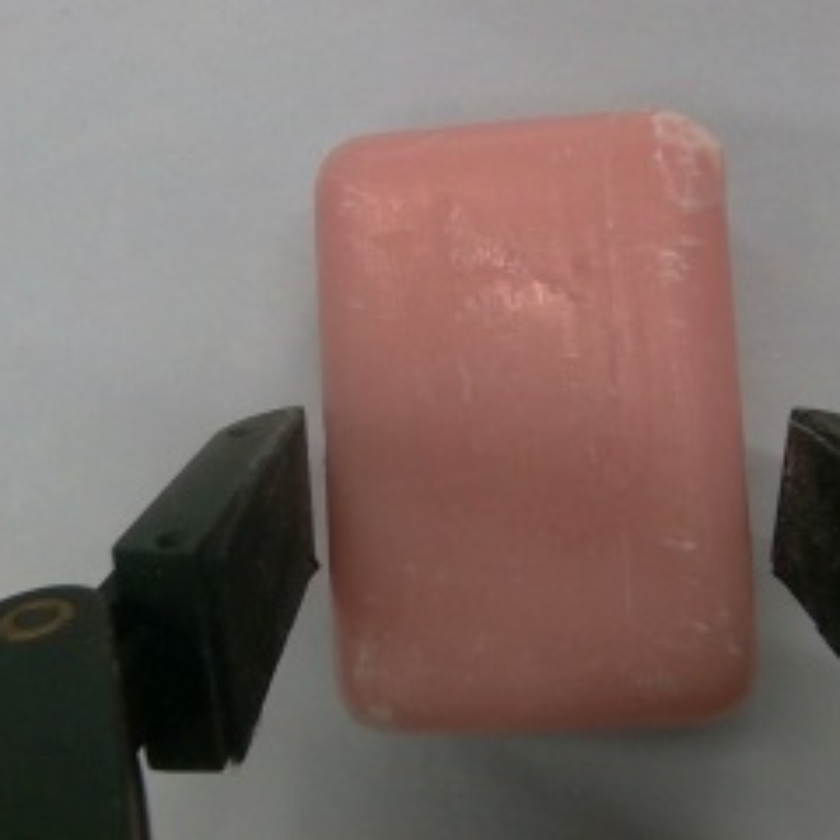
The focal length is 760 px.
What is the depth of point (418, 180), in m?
0.090
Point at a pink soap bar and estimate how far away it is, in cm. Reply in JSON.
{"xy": [540, 523], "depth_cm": 8.7}
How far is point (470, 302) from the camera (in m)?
0.088
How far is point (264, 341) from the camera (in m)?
0.122
